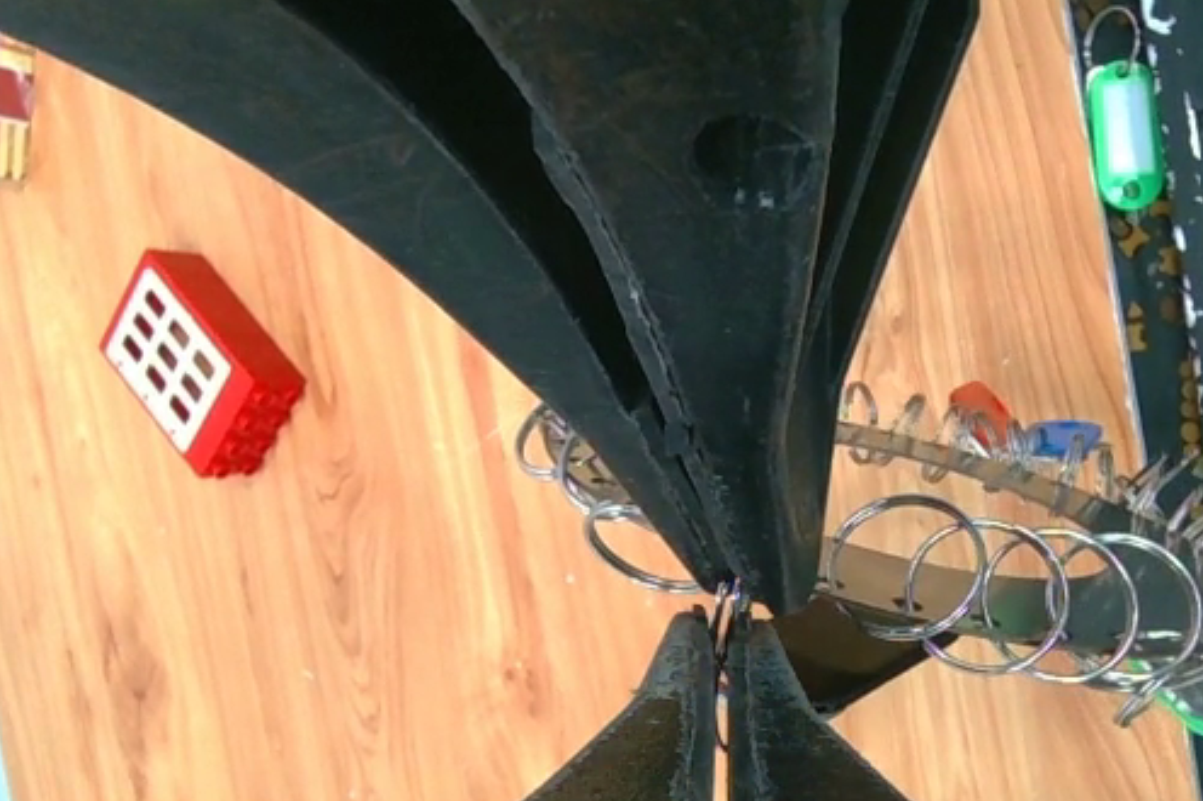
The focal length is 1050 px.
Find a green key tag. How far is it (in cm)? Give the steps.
Pixel: (1126, 139)
Edges: (1115, 60), (1135, 210)
Size in the image = sqrt((1135 - 1115)^2 + (210 - 60)^2) = 151 px
Real size: about 4.9 cm
Depth = focal length * real size / size in the image = 1050 * 4.9 / 151 = 34.1 cm
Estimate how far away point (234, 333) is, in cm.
49.8
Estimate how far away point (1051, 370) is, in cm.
35.7
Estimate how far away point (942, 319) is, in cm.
37.1
